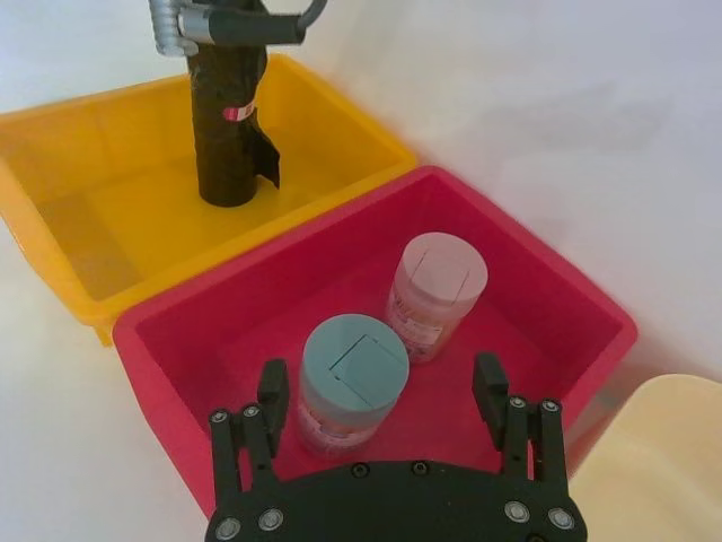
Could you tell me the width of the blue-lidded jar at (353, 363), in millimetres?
I'd say 48 mm.

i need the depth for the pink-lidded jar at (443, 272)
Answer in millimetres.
Maybe 243 mm.

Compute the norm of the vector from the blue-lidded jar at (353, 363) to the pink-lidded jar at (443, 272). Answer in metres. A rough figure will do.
Roughly 0.08 m in a straight line.

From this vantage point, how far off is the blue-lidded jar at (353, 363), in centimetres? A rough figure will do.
I'd say 20 cm.

